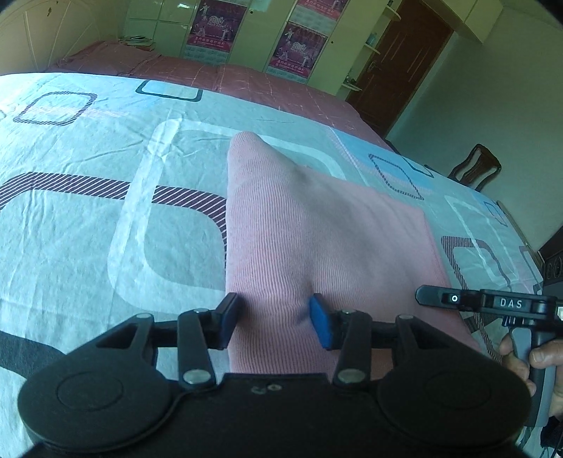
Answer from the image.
When the surface at column 301, row 251 and the surface at column 310, row 15 are compared by camera distance, the farther is the surface at column 310, row 15.
Looking through the camera, the surface at column 299, row 105 is about 1.25 metres away.
From where the picture was taken, the surface at column 397, row 131 is about 3.10 metres away.
Out of the surface at column 205, row 189 and the surface at column 296, row 35, closest to the camera is the surface at column 205, row 189.
The z-distance from the camera to the surface at column 348, row 80 is 2.39 metres.
The segment joining the surface at column 205, row 189 and the surface at column 299, row 105 has a length of 1.23 metres.
The surface at column 296, row 35 and the surface at column 348, row 80 sit about 0.87 metres from each other.
